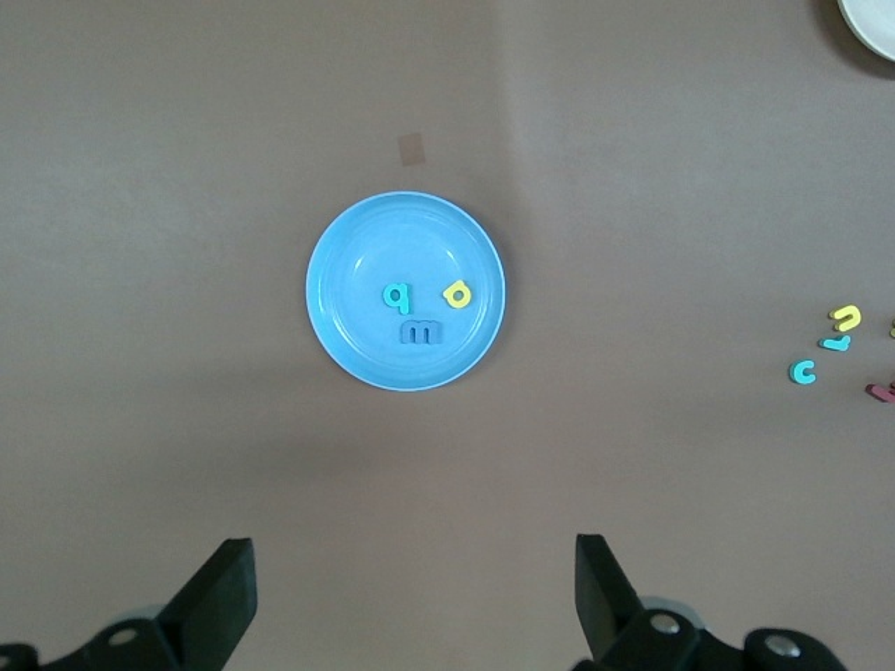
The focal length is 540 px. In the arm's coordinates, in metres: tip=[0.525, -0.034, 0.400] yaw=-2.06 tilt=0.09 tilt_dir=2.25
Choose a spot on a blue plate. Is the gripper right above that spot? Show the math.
Blue plate: at (406, 292)
Spot straight below the gripper: (455, 336)
Offset right in the picture ≈ -0.049 m
Offset up in the picture ≈ 0.045 m
Picture right, in the arm's axes = (cos(yaw), sin(yaw)) = (cos(-2.06), sin(-2.06)) = (-0.470, -0.883)
Picture up, in the arm's axes = (-sin(yaw), cos(yaw)) = (0.883, -0.470)
Move = offset right · picture right + offset up · picture up = -0.049 · (-0.470, -0.883) + 0.045 · (0.883, -0.470) = (0.063, 0.022) m
Target = tip + move = (0.525, -0.034) + (0.063, 0.022) = (0.588, -0.012) m
Length of the move = √(0.063² + 0.022²) = 0.067 m
Lined up (within 0.02 m)? 0.067 ≥ 0.02, so no
